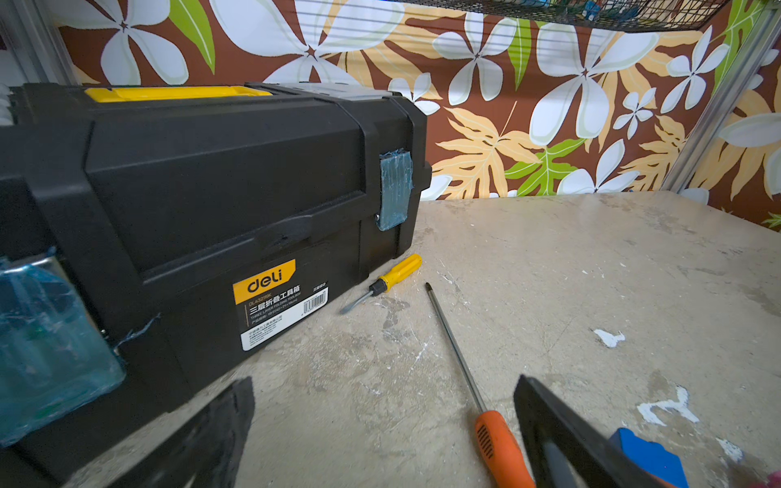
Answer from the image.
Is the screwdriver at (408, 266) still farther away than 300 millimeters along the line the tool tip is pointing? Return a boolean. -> False
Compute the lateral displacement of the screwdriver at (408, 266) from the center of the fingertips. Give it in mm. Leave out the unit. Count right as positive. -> 25
